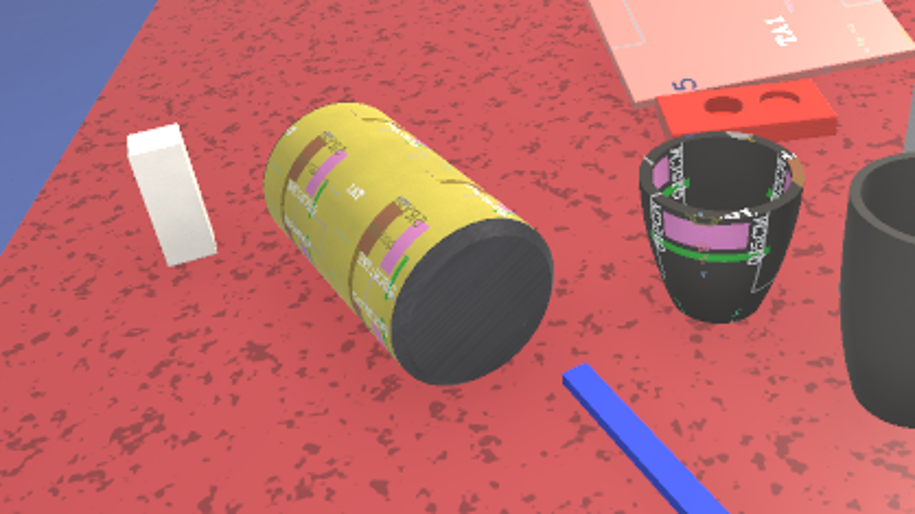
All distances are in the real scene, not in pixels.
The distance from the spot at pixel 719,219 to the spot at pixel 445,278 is 93 millimetres.
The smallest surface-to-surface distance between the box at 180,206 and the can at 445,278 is 34 millimetres.
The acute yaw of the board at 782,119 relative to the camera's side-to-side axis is 1 deg.
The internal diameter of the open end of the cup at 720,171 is 49 millimetres.
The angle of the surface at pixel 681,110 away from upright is 90 deg.
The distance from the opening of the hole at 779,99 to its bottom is 4 millimetres.
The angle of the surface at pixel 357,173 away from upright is 71 deg.
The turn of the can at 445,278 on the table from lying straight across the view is 59 deg.
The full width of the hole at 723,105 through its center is 20 millimetres.
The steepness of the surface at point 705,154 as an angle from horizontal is 87 deg.
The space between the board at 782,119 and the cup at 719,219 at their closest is 83 millimetres.
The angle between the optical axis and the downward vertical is 54 deg.
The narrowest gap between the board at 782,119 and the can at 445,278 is 121 millimetres.
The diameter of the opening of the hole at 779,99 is 20 millimetres.
